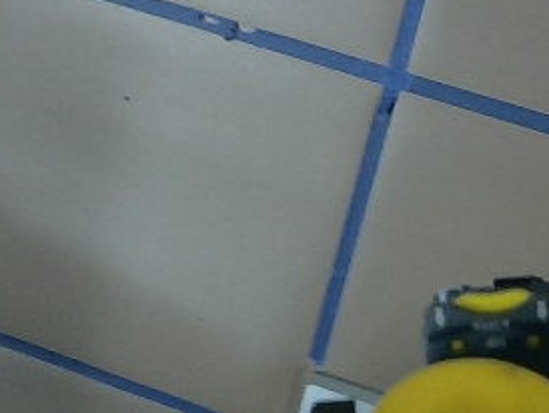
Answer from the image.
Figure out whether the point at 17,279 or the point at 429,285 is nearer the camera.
Of the point at 429,285 and the point at 17,279, the one in front from the camera's view is the point at 429,285.
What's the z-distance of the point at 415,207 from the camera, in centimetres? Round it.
The point at 415,207 lies at roughly 51 cm from the camera.
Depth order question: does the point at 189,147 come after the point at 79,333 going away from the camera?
no
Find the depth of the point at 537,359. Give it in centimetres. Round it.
The point at 537,359 has a depth from the camera of 17 cm.
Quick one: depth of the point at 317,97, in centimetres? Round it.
The camera's distance to the point at 317,97 comes out to 50 cm.
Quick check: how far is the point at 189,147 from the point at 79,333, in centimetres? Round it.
The actual distance between the point at 189,147 and the point at 79,333 is close to 16 cm.
